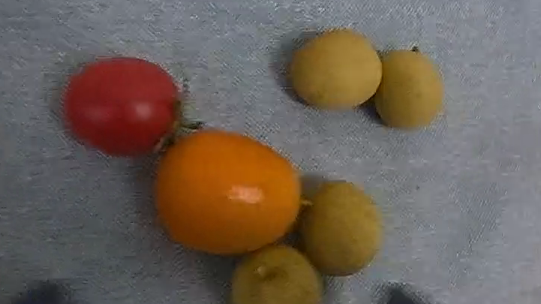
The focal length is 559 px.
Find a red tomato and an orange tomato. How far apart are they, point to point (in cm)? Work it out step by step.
Red tomato: pixel (121, 105), depth: about 14.8 cm
Orange tomato: pixel (228, 192), depth: about 14.4 cm
Difference in the image plane: about 3.7 cm
Depth difference = 14.8 - 14.4 = 0.4 cm
Total distance = sqrt(difference in the image plane^2 + depth difference^2) = sqrt(3.7^2 + 0.4^2) = 3.7 cm
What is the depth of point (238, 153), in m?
0.15
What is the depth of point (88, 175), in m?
0.16
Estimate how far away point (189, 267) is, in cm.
16.3
